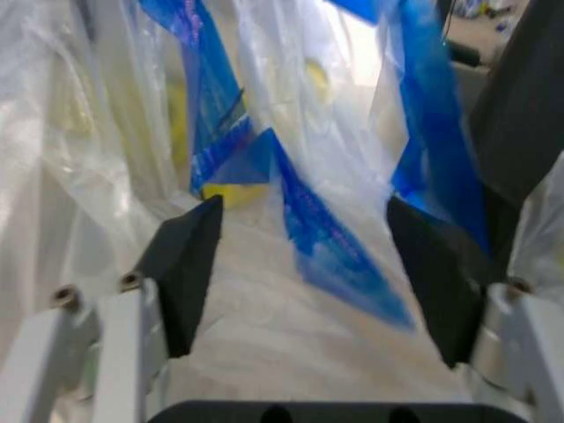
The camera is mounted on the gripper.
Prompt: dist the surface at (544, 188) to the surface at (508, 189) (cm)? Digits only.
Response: 5

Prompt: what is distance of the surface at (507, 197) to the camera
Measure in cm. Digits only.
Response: 57

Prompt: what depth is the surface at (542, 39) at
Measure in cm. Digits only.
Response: 51

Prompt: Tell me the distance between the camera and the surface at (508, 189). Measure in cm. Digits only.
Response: 57

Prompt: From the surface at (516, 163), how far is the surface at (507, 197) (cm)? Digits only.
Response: 5

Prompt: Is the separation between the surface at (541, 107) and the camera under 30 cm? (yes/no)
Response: No

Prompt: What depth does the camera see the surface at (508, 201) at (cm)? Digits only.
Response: 57

